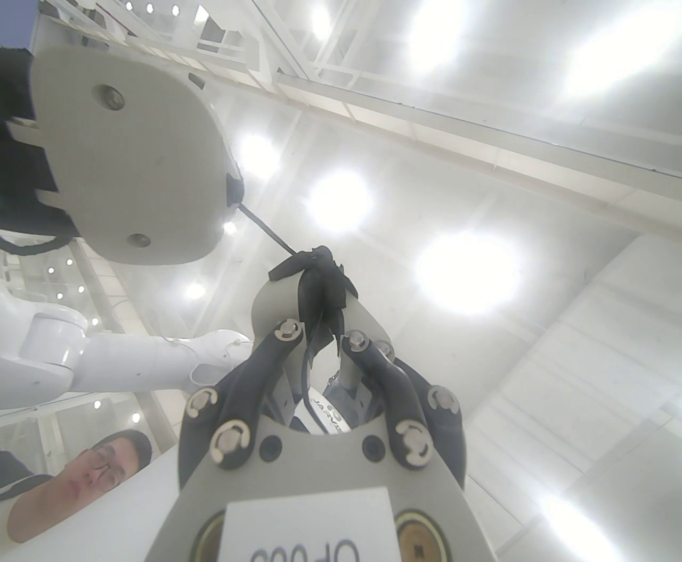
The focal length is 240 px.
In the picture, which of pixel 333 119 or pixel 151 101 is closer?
pixel 151 101

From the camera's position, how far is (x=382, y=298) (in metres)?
5.436

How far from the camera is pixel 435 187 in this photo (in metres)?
4.761

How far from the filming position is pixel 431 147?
15.366 feet

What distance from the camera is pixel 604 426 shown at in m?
3.888

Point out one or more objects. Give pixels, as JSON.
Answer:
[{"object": "zip tie", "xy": [266, 229]}]

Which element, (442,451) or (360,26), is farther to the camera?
(360,26)

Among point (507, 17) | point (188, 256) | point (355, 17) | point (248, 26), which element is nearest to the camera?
point (188, 256)

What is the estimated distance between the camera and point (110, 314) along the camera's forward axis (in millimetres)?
5966

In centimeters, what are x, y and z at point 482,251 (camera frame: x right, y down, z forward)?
(310.5, -54.7, 477.1)

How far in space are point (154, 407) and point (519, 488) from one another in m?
7.207

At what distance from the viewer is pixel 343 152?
540.2 centimetres

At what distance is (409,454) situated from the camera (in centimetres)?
6.0

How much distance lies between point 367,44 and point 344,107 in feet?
4.227

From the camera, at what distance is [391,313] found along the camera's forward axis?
17.708 ft

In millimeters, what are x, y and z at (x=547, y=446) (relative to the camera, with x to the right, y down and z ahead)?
(3833, 2928, 4147)

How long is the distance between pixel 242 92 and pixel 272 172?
2.005 metres

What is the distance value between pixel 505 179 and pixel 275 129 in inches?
189.90
